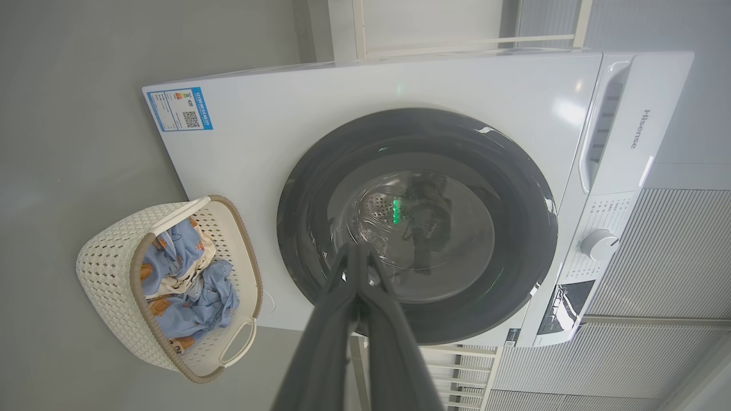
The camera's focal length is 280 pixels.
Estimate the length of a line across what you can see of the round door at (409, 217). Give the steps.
Physical size: about 44.7 cm
Edges: (290, 173), (547, 269)
Size in pixels = sqrt((547 - 290)^2 + (269 - 173)^2) = 274 px
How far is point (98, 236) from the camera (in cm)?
39.5
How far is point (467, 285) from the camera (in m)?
0.531
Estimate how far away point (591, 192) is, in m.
0.419
